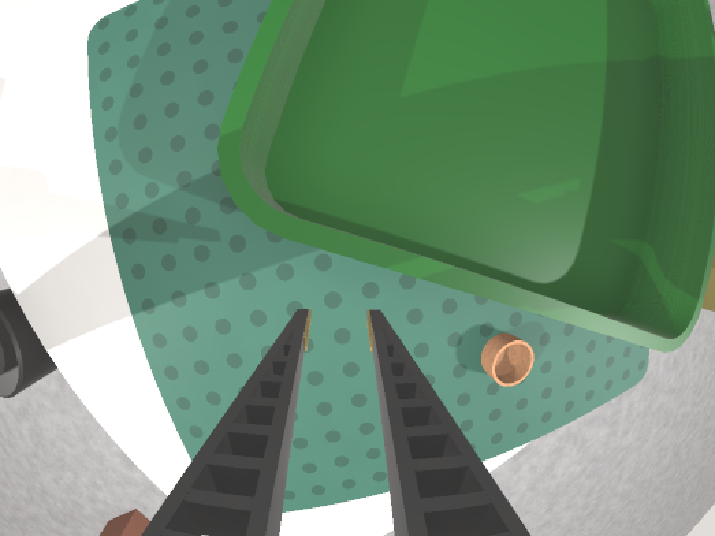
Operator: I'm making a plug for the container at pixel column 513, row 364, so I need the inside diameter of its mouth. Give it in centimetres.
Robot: 3 centimeters
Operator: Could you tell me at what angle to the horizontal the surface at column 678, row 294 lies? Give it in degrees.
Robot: 90°
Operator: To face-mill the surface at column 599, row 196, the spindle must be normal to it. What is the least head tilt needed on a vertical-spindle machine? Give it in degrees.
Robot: 0°
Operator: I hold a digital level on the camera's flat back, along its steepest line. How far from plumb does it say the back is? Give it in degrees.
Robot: 80°
